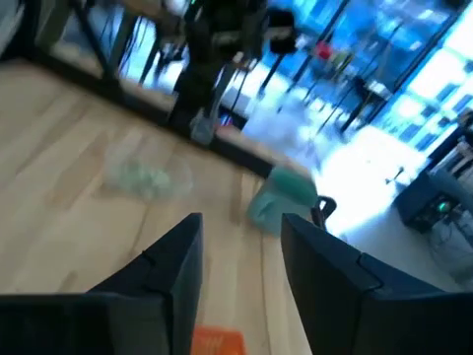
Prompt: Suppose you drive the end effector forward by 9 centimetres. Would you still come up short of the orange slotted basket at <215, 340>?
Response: yes

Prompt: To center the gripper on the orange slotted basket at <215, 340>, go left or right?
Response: left

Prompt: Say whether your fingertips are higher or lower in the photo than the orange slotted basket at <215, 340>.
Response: higher

